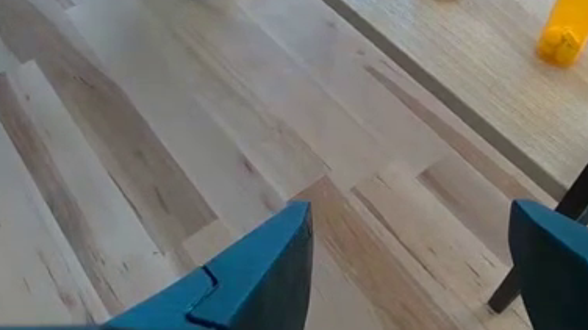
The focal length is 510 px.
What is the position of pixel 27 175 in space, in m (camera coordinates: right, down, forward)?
(-0.190, 0.007, 0.401)

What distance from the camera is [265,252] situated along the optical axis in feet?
0.266

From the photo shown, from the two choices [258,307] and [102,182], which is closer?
[258,307]

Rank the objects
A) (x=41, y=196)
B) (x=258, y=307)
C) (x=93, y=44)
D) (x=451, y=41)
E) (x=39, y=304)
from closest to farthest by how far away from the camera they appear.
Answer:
(x=258, y=307)
(x=451, y=41)
(x=39, y=304)
(x=41, y=196)
(x=93, y=44)

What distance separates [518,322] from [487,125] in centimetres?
16.2

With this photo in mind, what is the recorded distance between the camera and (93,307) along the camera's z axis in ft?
1.128

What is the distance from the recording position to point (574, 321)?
76 millimetres

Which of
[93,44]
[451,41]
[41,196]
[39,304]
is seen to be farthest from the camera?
[93,44]

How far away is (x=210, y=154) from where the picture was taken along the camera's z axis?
0.405m

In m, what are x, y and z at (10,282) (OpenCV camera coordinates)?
(-0.177, 0.074, 0.356)

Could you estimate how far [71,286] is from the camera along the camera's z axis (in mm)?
352

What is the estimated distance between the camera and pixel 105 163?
40.4cm

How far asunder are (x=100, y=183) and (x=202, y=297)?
349 mm

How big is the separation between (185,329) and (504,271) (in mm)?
326

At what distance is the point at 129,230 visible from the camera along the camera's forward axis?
1.220 ft

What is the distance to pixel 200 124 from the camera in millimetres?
421

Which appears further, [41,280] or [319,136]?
[319,136]

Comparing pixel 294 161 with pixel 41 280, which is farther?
pixel 294 161

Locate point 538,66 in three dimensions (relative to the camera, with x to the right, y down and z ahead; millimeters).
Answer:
(128, -51, 247)

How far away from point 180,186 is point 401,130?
0.579 feet

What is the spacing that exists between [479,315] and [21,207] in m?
0.324

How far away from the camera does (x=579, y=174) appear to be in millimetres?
193

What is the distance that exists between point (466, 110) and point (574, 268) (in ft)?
0.568
